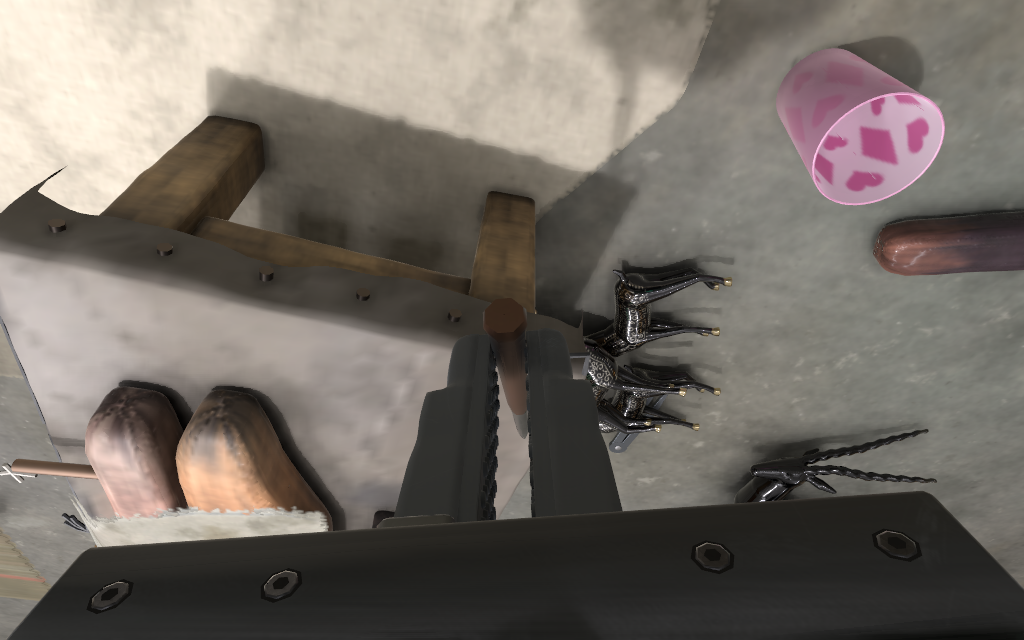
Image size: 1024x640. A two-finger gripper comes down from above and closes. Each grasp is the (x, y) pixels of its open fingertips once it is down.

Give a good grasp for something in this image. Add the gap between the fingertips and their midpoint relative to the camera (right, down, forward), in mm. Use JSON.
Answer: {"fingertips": [[786, 180], [929, 65]], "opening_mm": 84, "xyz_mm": [188, -106, 321]}

